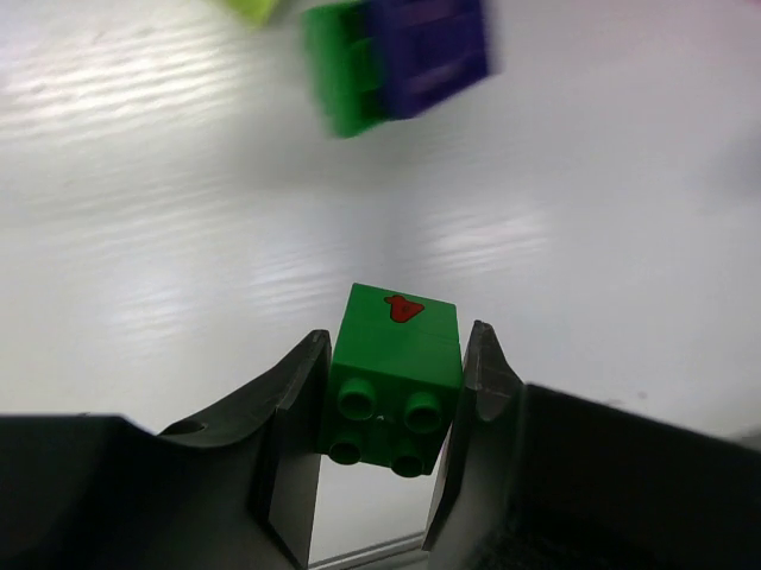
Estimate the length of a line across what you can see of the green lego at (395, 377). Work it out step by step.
Physical span ~ 4.7 cm
Edges: (377, 465), (413, 296)
Span in pixels = sqrt((413 - 377)**2 + (465 - 296)**2) = 173 px
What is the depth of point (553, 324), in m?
0.260
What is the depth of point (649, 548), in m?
0.031
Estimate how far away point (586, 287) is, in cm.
25.3
